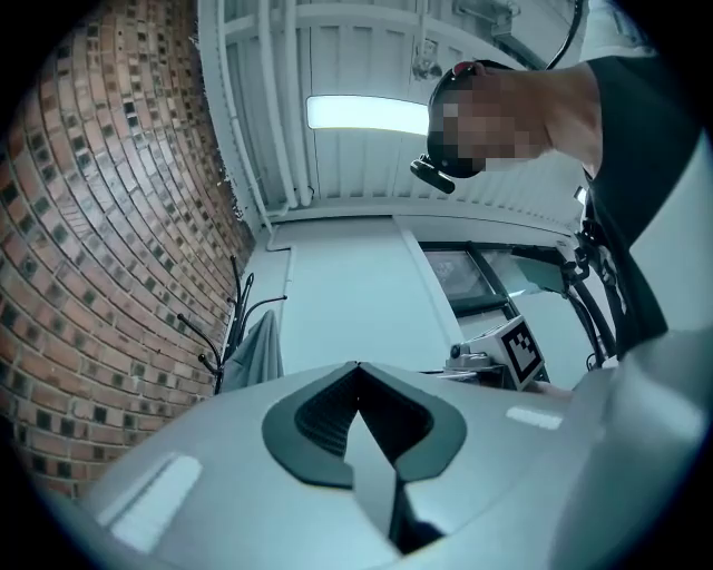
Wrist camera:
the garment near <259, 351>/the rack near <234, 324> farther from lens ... the rack
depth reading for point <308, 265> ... 45.7 in
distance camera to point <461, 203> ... 64.7 in
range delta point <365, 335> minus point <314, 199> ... -24.8 in
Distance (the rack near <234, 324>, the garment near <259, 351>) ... 9.1 in
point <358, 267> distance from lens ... 45.7 in
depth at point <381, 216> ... 62.7 in
